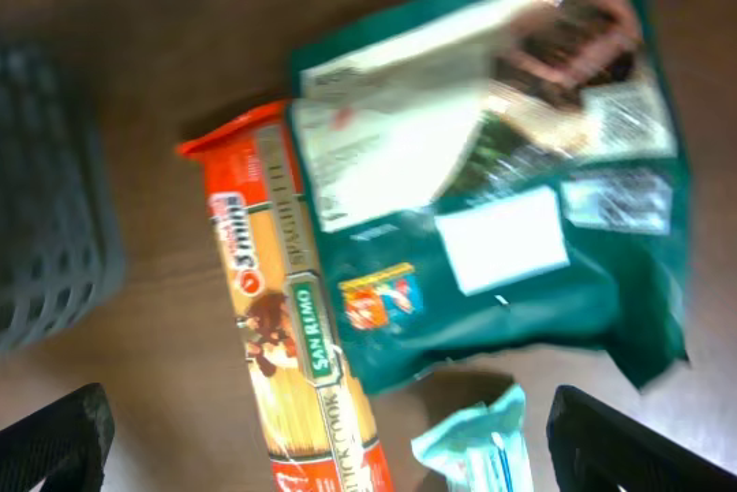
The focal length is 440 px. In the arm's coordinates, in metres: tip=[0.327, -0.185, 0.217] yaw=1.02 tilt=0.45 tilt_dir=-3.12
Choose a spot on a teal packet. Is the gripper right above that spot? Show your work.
Teal packet: at (486, 129)
Where the gripper would land: (404, 293)
Error right in the picture ≈ 0.040 m
Error up in the picture ≈ 0.087 m
Picture right, in the arm's axes = (cos(yaw), sin(yaw)) = (cos(1.02), sin(1.02)) = (0.523, 0.852)
Picture up, in the arm's axes = (-sin(yaw), cos(yaw)) = (-0.852, 0.523)
Move = error right × picture right + error up × picture up = 0.040 × (0.523, 0.852) + 0.087 × (-0.852, 0.523) = (-0.053, 0.080) m
Target = tip + move = (0.327, -0.185) + (-0.053, 0.080) = (0.274, -0.105) m
Distance to move = √((-0.053)² + 0.080²) = 0.096 m
Lined up (within 0.02 m)? 0.096 ≥ 0.02, so no
